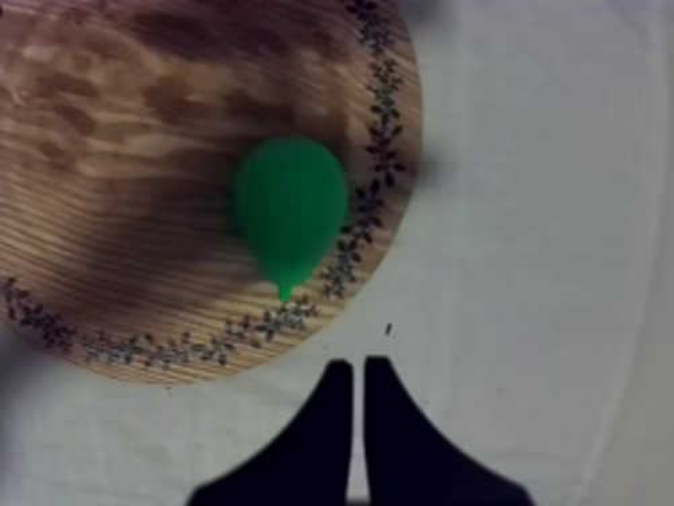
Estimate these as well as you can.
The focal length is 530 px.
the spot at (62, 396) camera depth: 12 inches
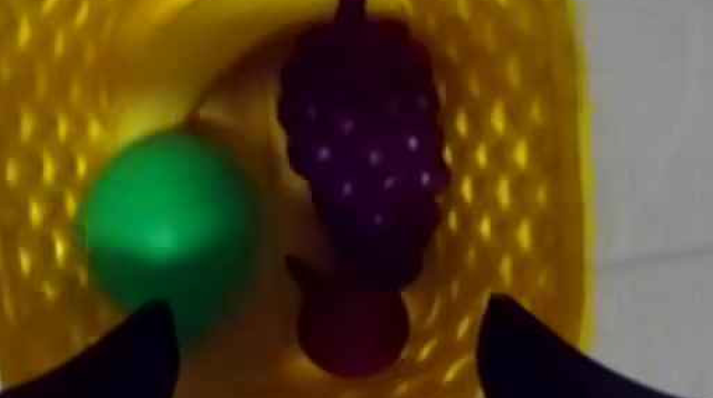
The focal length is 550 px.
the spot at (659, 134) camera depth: 11 inches
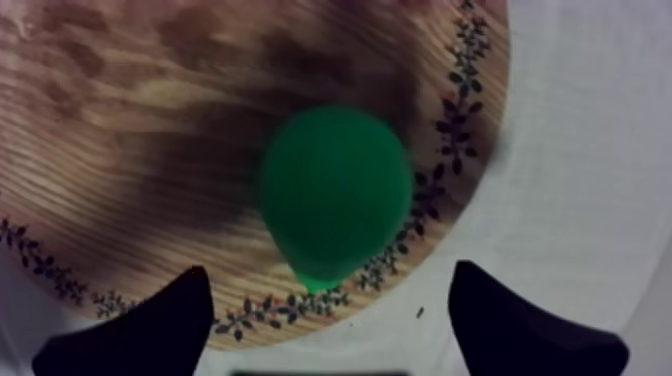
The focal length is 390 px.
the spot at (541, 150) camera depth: 8 inches
